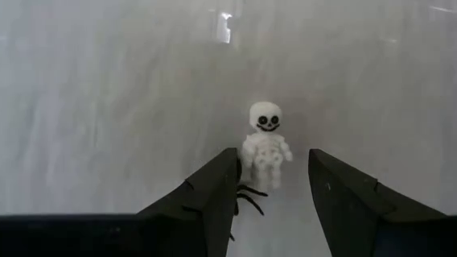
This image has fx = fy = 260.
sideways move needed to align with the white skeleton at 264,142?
Should be 0.004 metres to the left.
